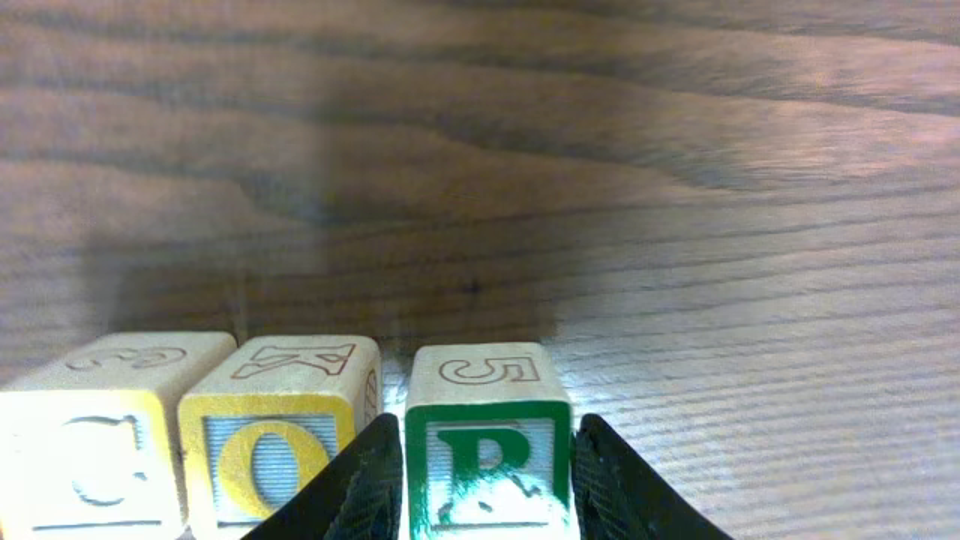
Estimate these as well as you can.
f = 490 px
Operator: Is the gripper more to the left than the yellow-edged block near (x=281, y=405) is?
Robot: No
